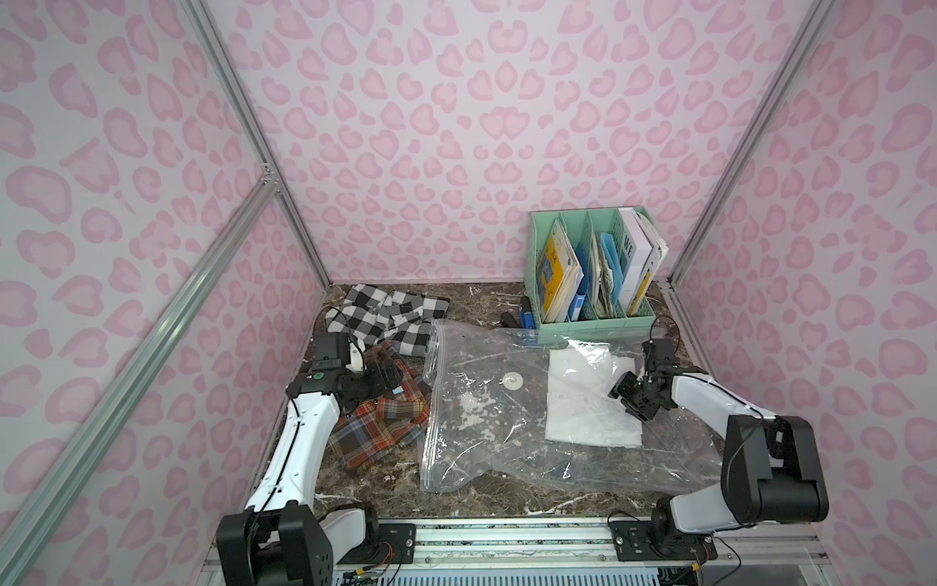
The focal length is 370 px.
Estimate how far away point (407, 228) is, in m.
1.114
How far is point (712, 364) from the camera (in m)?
1.074
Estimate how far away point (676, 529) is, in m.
0.638
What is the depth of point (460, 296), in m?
1.205
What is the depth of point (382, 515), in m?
0.790
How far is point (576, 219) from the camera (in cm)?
105.4
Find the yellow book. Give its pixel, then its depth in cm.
(560, 272), 95.7 cm
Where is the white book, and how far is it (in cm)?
(635, 277), 101.1 cm
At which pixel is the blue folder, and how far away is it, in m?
(611, 257), 0.946 m
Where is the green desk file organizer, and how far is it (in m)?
(585, 271), 0.894 m
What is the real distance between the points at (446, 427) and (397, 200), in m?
0.637
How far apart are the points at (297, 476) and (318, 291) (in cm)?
92.6
